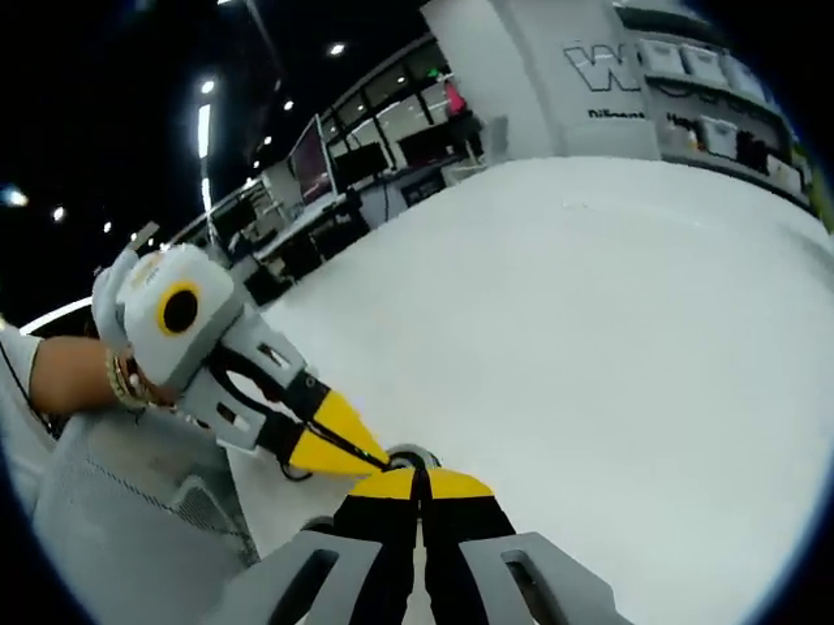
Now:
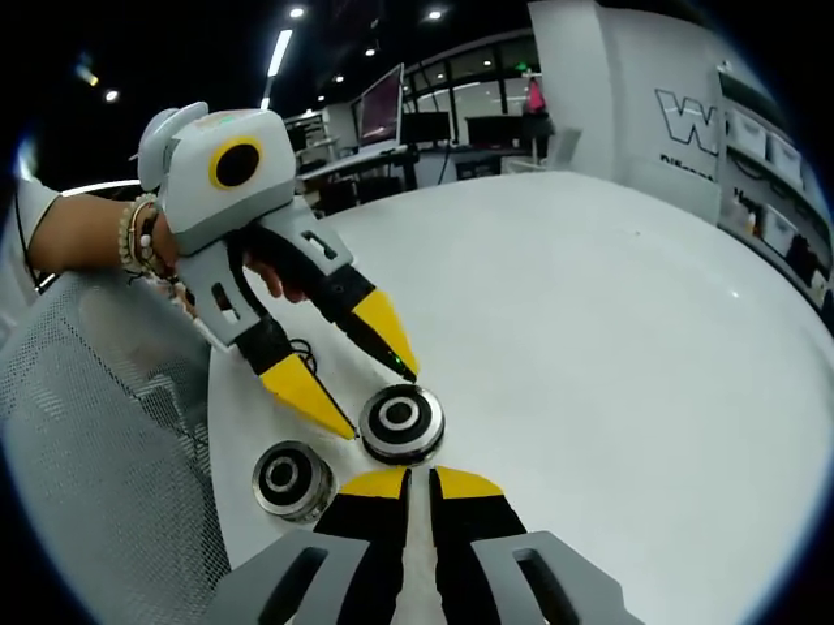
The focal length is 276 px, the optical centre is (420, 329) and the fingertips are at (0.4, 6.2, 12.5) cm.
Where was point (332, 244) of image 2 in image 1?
[285, 351]
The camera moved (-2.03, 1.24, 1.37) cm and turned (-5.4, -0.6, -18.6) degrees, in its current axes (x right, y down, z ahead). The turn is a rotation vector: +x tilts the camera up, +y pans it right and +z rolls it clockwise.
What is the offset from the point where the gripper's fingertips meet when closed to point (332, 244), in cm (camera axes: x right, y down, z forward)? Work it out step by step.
Match in image 1: (285, 351)
Lens distortion: too large to triangulate
Depth by eye ≈ 13.6 cm
Right of the camera ≈ -4.7 cm
Down from the camera ≈ -4.5 cm
From the fingertips = (right, down, depth) - fingertips = (-4.7, -4.5, 13.6) - (0.4, 6.2, 12.5) = (-5.1, -10.7, 1.1) cm
Between the fingers? no
